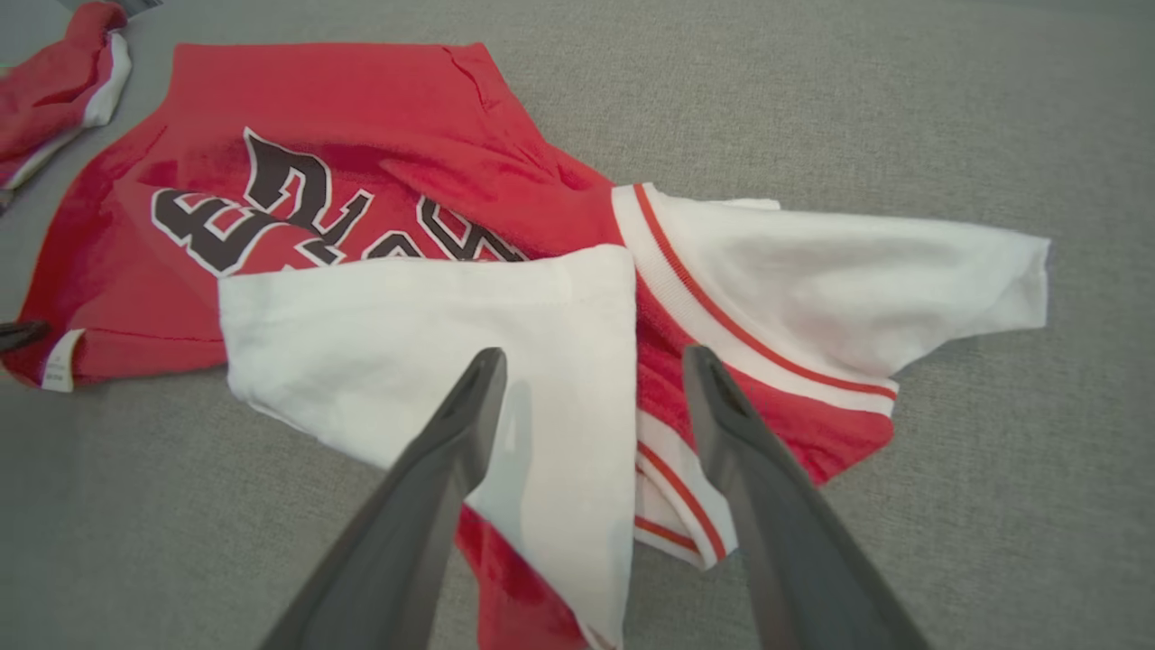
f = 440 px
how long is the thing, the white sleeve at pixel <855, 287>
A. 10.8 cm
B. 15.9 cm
A

